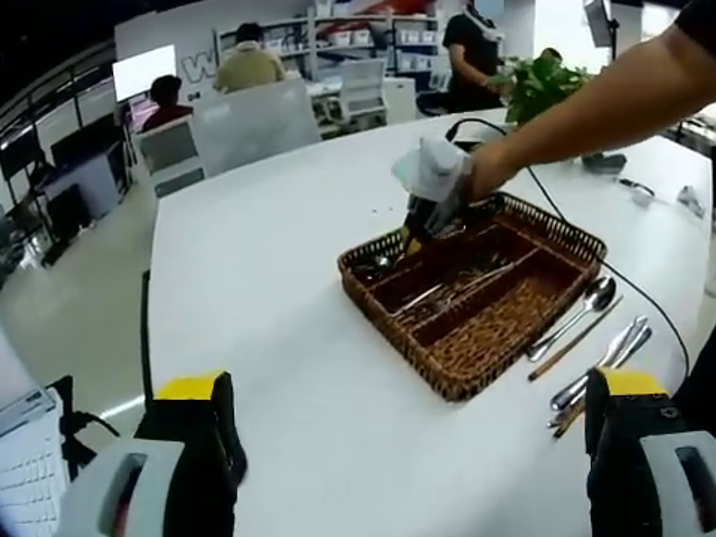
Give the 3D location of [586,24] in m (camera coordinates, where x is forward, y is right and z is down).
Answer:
(2.925, 3.589, -3.943)

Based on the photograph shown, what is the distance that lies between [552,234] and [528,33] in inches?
243.11

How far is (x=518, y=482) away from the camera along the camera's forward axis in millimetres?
211

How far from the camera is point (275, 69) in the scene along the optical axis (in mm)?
1896

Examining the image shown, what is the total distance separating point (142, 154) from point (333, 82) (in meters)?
2.079

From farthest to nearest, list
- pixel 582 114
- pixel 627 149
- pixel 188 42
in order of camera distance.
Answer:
pixel 188 42 → pixel 627 149 → pixel 582 114

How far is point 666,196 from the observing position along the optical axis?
56.1cm

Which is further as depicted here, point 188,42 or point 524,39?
point 524,39

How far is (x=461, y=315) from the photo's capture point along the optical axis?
0.366 meters

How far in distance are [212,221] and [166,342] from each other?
35.9cm

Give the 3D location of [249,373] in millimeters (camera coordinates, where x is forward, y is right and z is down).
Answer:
(353, -133, 127)

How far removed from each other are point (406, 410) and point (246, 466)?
17.6 cm

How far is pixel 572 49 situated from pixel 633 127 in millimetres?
5744

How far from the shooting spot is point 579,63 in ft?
11.265

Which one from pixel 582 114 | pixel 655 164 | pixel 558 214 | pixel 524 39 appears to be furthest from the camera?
pixel 524 39

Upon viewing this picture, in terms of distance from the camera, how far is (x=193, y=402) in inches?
3.51

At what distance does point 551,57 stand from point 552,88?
15.9 cm

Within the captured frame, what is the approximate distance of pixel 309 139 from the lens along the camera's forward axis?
1.101 m

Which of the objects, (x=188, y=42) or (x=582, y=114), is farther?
(x=188, y=42)

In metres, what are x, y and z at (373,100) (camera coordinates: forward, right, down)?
(2.581, 0.109, -1.513)

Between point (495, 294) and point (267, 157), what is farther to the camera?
point (267, 157)

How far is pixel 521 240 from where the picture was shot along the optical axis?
43.5 cm

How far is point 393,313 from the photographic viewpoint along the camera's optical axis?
400 mm
